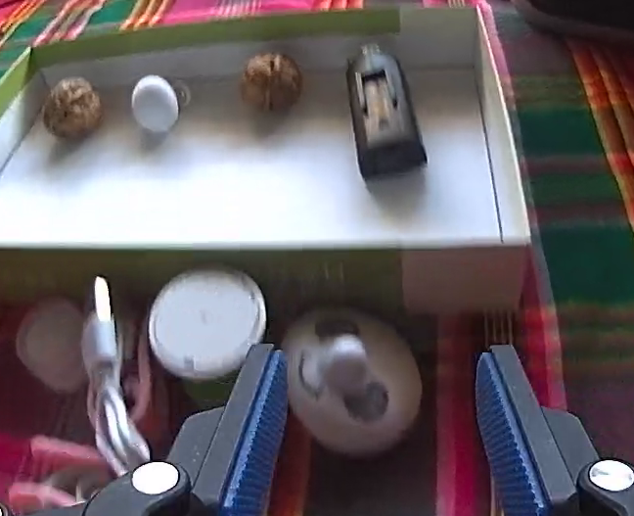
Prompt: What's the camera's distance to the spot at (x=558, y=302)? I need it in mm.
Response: 189 mm

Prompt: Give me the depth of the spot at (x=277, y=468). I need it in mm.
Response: 168 mm

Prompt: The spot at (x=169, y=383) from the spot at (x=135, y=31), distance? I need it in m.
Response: 0.184 m

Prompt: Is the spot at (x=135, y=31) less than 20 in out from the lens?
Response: Yes

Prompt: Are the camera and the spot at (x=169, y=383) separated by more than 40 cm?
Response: No

